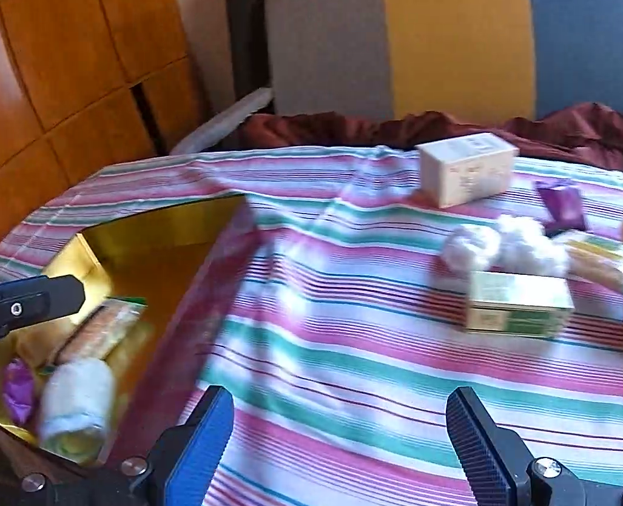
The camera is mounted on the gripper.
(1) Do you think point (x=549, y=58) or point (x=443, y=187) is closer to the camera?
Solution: Pretty sure it's point (x=443, y=187).
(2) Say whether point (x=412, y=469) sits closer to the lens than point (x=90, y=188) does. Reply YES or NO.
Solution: YES.
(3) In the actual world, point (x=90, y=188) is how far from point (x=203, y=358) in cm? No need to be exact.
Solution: Around 70 centimeters, point to point.
